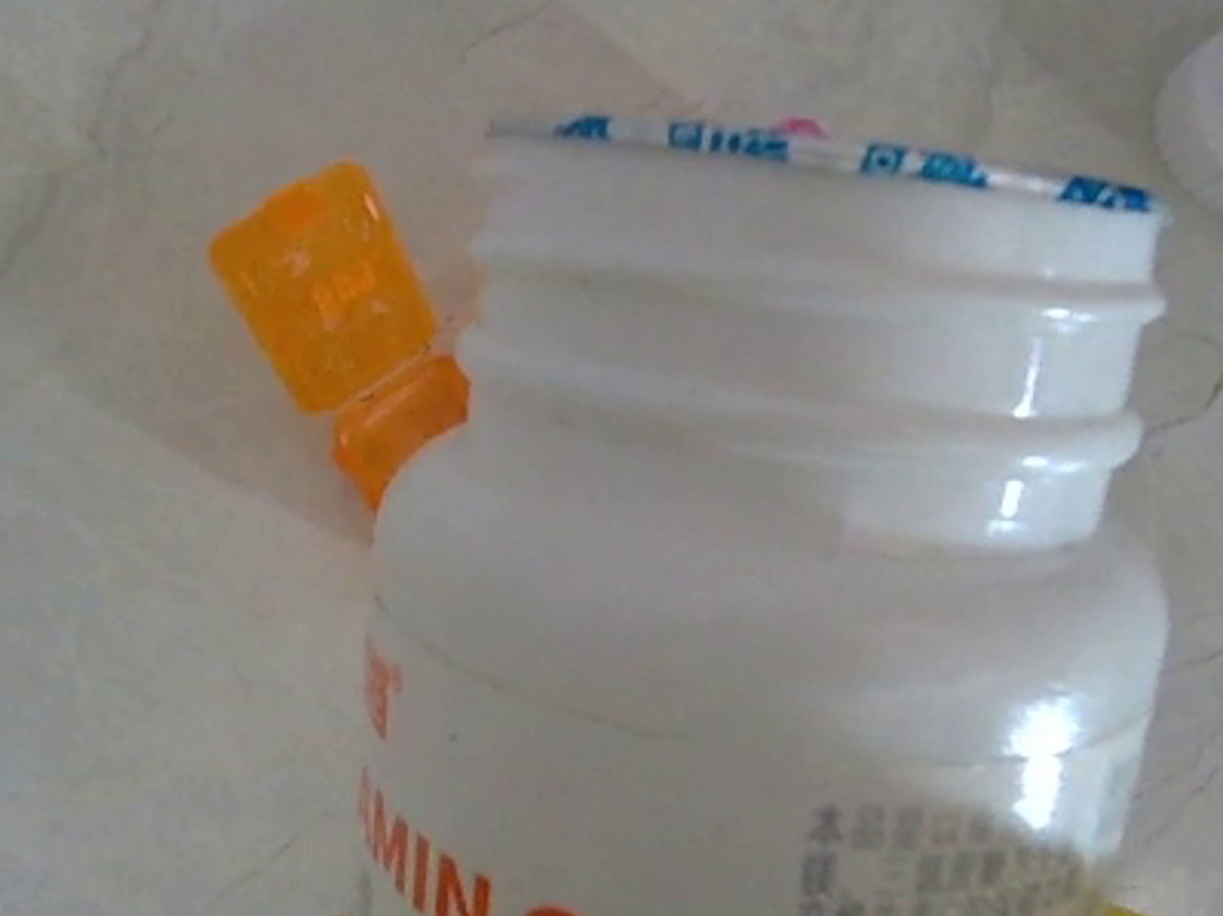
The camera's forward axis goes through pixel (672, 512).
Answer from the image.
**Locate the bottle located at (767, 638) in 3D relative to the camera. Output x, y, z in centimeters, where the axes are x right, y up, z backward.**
(0.4, -0.6, -5.6)

